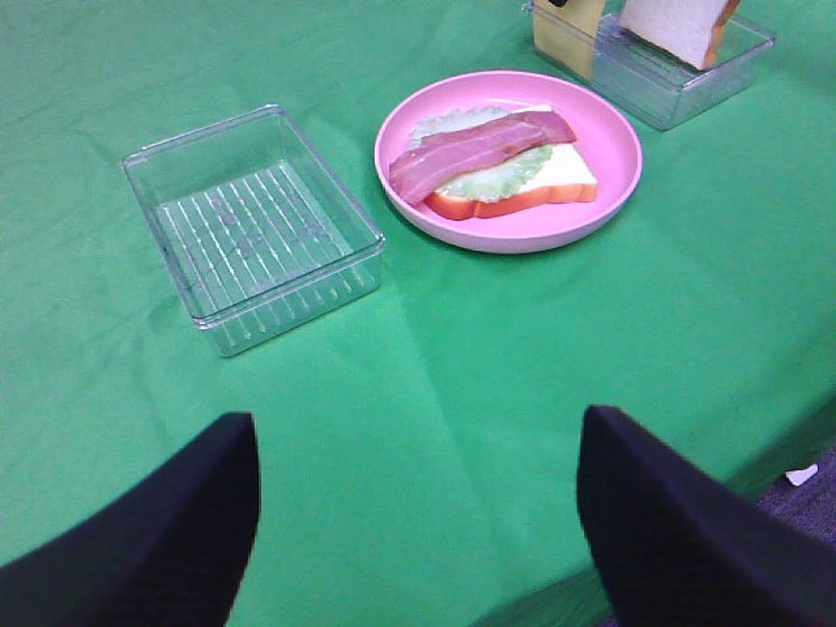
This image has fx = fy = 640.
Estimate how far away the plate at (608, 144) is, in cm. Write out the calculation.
True span ~ 20.7 cm
Edge pixels: (375, 161), (642, 161)
Apparent span = 642 - 375 = 267 px
Depth = focal length * true span / apparent span = 640 * 20.7 / 267 = 49.6 cm
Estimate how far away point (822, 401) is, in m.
0.403
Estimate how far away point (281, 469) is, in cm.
37.6
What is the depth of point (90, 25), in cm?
72.8
